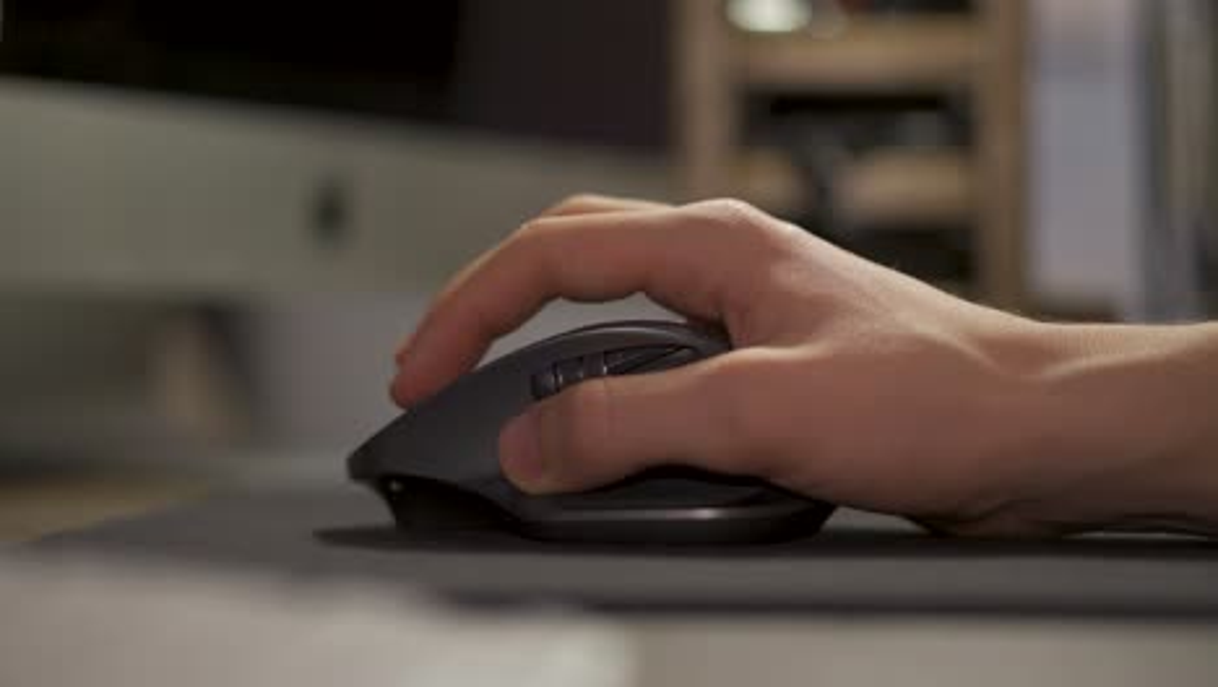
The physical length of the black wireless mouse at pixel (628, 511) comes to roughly 0.123 meters.
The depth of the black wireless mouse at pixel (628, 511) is 0.755 meters.
